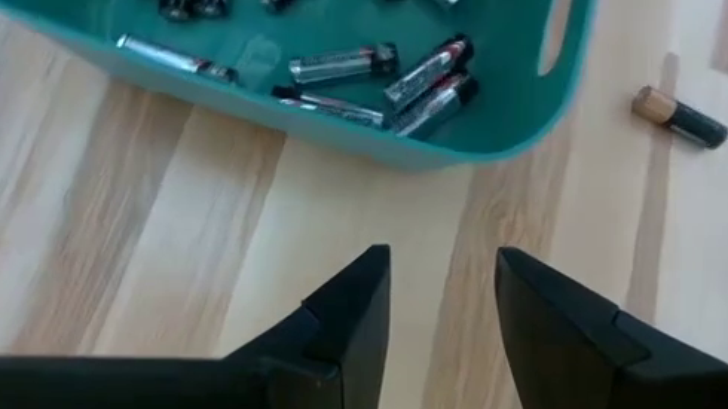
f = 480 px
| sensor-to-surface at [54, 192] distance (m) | 0.21 |
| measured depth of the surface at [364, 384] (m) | 0.07 |
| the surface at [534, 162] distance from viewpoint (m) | 0.23 |
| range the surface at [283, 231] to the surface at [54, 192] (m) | 0.09 |
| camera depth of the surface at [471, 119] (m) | 0.22 |
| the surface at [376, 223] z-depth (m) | 0.22 |
